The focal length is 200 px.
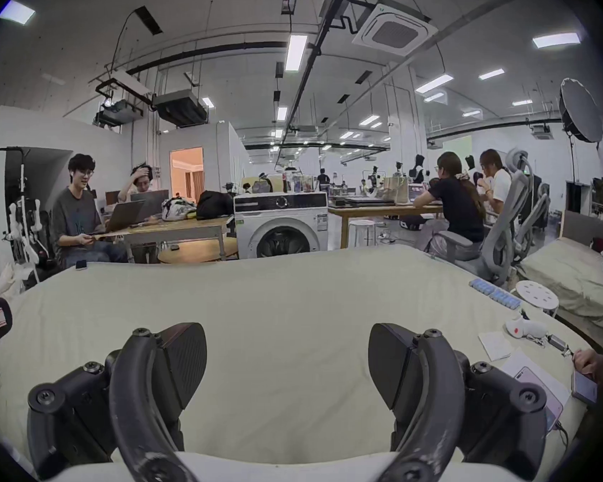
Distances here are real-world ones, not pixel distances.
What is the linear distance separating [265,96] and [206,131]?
11.275 feet

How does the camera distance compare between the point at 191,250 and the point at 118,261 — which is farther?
the point at 191,250

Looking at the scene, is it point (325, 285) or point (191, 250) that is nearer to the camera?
point (325, 285)

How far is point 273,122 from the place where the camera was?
24.240 ft

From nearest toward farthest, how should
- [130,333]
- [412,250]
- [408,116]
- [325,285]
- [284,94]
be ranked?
[130,333] < [325,285] < [412,250] < [408,116] < [284,94]

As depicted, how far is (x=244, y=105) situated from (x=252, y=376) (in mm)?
8954

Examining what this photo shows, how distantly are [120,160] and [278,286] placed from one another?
243.80 inches

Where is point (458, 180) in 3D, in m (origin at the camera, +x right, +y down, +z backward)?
(1.088, -0.401, -1.093)

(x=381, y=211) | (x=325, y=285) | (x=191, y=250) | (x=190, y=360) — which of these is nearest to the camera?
(x=190, y=360)

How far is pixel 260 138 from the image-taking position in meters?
7.509

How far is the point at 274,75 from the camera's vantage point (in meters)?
5.582

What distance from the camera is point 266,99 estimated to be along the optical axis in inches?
271.42

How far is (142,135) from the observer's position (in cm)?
402.5

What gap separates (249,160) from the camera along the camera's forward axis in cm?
742.8

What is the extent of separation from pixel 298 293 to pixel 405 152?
642.7 cm

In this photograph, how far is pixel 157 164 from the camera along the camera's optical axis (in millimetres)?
4786

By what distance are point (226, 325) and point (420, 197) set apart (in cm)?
141.6

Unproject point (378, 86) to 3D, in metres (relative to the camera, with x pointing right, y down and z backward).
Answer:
(2.519, -4.796, -4.882)

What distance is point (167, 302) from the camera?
518mm

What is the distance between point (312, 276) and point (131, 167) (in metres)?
6.291

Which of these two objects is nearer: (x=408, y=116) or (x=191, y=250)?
(x=191, y=250)

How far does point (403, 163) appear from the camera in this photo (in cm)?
546.7

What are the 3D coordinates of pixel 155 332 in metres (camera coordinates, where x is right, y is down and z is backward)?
(-0.349, 0.227, -0.375)
